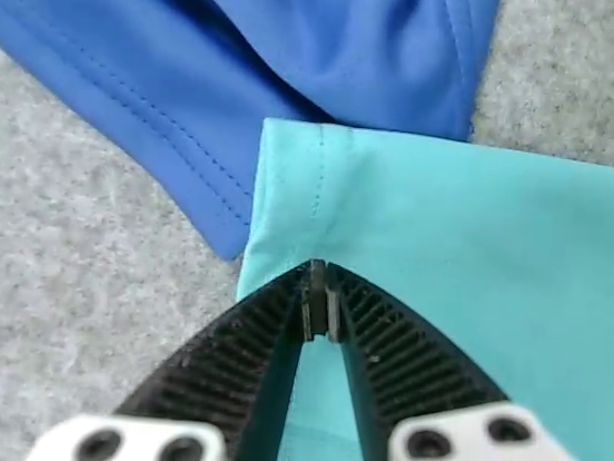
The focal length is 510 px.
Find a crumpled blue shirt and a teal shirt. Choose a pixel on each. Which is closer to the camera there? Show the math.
Crumpled blue shirt: at (335, 27), depth ≈ 11.1 cm
Teal shirt: at (501, 262), depth ≈ 13.3 cm
Comparison: 11.1 < 13.3
Closer to the camera: crumpled blue shirt
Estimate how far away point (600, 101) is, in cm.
14.3
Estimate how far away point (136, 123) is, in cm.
13.1
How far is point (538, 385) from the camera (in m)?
0.138
